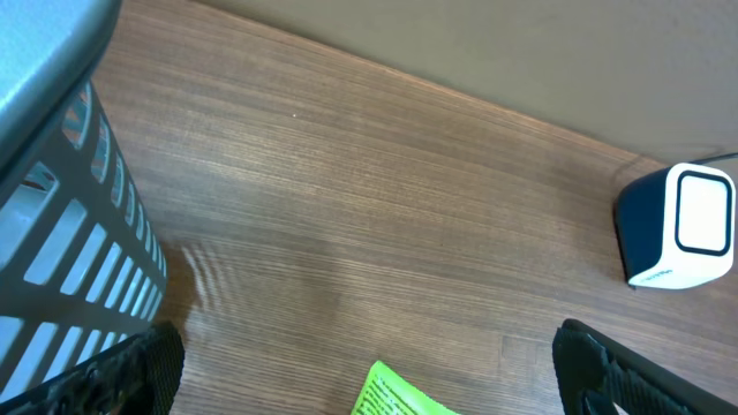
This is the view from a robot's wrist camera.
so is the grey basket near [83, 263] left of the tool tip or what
yes
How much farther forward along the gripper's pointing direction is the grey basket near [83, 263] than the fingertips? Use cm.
5.6 centimetres
